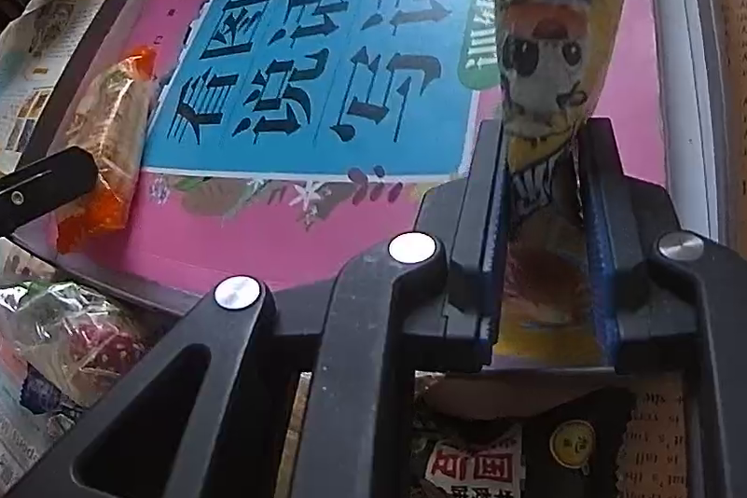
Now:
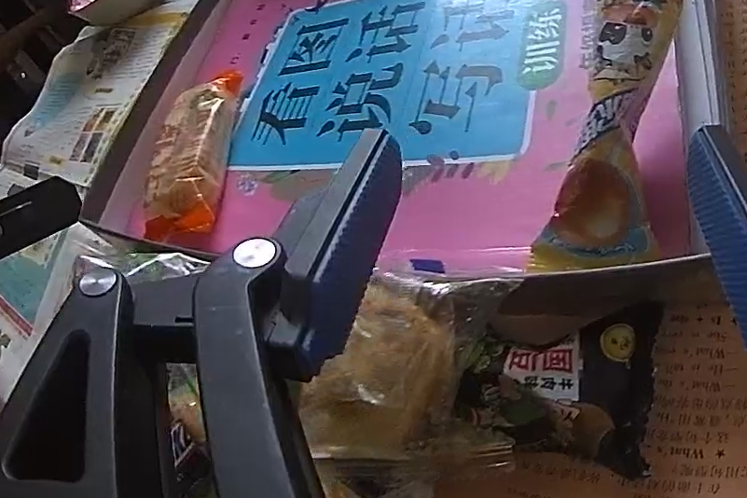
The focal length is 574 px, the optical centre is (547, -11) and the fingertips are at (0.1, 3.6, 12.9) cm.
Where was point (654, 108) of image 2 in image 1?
[634, 124]
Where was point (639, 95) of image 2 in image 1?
[587, 98]
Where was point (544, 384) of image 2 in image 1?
[476, 496]
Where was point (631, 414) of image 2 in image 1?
out of view
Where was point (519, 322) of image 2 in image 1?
[462, 392]
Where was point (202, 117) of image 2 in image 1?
[110, 100]
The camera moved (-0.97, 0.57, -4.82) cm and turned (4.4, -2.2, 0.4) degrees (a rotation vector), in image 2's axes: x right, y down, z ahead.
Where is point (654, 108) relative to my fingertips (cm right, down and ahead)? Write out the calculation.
In image 1: (634, 124)
Lens distortion: small
With the camera's turn undone = (634, 124) rotated by (-4.4, 2.2, -0.4) degrees = (660, 172)
Parallax in y = 172 - 108 = 64 px
Pixels from centre = 172 - (-11) = 183 px
Depth = (focal length * move down - pixels from centre * move ahead) / parallax = (574 * 0.57 - 183 * (-4.82)) / 64 = (327.18 - (-882.06)) / 64 = 1209.24 / 64 = 18.9 cm
Right of the camera = (x - centre x) * depth / focal length = (654 - 547) * 18.9 / 574 = 3.5 cm
Down from the camera = (y - centre y) * depth / focal length = (108 - (-11)) * 18.9 / 574 = 3.9 cm
From the fingertips = (right, down, depth) - fingertips = (3.5, 3.9, 18.9) - (0.1, 3.6, 12.9) = (3.4, 0.3, 6.0) cm
Would closing now pinch that exact spot? no
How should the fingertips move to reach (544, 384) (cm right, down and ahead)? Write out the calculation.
In image 1: (476, 496)
Lens distortion: too large to triangulate
Depth: about 12.0 cm
Right of the camera: about -0.1 cm
Down from the camera: about 10.0 cm
From the fingertips = (right, down, depth) - fingertips = (-0.1, 10.0, 12.0) - (0.1, 3.6, 12.9) = (-0.2, 6.4, -0.9) cm
Would closing now pinch that exact spot? no
